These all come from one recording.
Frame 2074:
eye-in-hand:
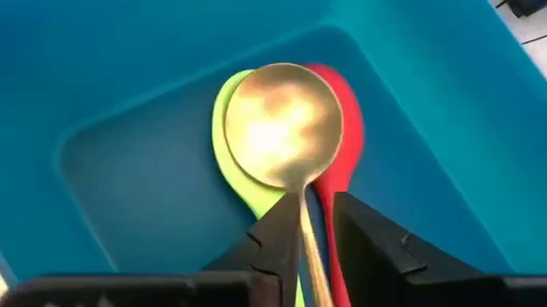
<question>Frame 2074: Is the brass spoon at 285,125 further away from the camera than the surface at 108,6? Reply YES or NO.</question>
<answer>YES</answer>
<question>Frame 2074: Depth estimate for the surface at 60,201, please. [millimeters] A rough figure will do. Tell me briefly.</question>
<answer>Around 111mm.</answer>
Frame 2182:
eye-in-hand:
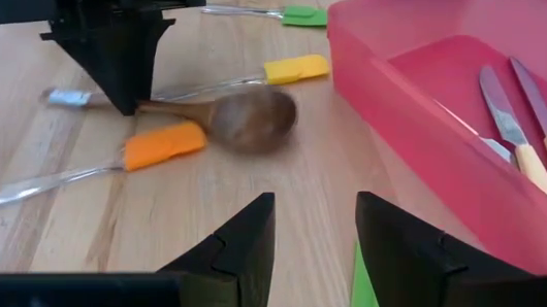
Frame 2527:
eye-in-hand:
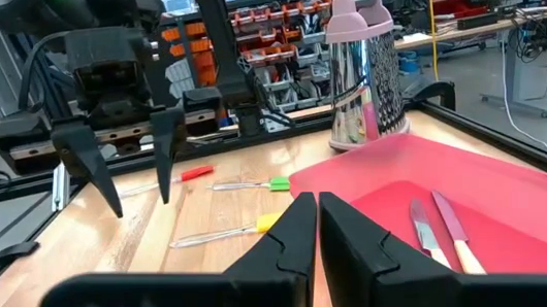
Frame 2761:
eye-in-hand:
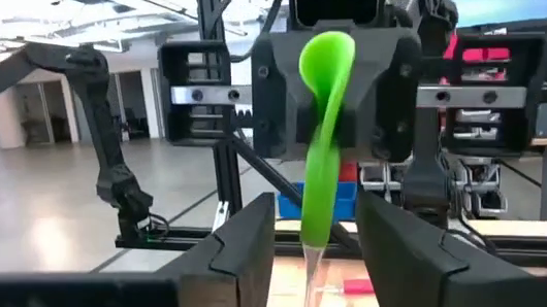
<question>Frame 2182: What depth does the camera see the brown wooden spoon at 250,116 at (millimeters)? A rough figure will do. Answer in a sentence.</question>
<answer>The depth is 257mm.</answer>
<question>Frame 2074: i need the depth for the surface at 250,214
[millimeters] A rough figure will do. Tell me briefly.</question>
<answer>Looks like 137mm.</answer>
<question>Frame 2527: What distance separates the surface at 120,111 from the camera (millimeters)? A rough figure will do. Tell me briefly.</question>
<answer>Roughly 291mm from the viewpoint.</answer>
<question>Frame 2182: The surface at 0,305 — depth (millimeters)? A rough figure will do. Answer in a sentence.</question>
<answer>The surface at 0,305 sits about 36mm away.</answer>
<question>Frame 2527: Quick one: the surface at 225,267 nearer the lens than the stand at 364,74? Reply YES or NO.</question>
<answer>YES</answer>
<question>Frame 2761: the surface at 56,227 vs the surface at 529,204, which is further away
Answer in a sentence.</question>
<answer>The surface at 56,227 is the farther one.</answer>
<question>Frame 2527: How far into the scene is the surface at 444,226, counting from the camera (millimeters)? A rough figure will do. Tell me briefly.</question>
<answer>Maybe 356mm.</answer>
